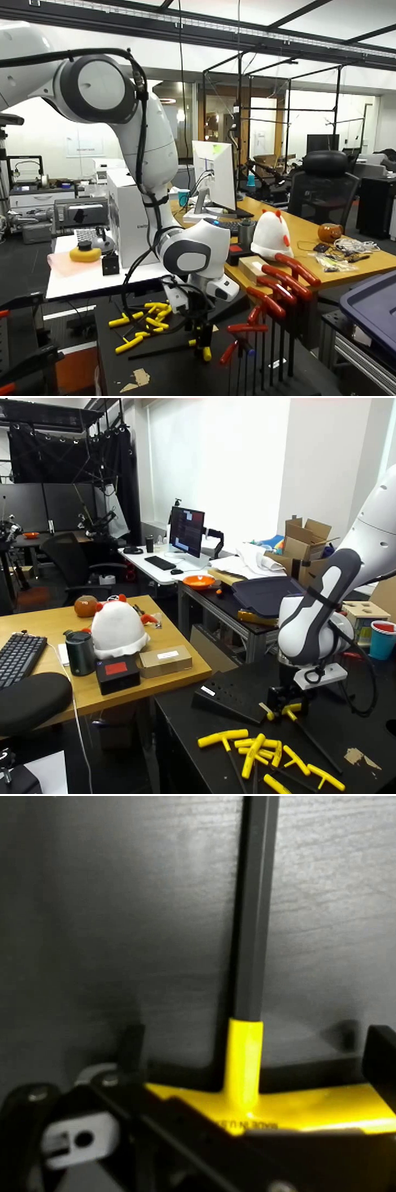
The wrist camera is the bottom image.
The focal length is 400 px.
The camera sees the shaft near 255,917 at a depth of 15.1 cm.
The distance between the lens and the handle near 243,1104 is 15.5 cm.
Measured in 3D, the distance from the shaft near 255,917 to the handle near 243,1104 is 7.1 cm.
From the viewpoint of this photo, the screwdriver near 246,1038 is 15.3 cm away.
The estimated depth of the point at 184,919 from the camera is 15.4 cm.
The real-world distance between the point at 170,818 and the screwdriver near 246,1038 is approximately 8.5 cm.
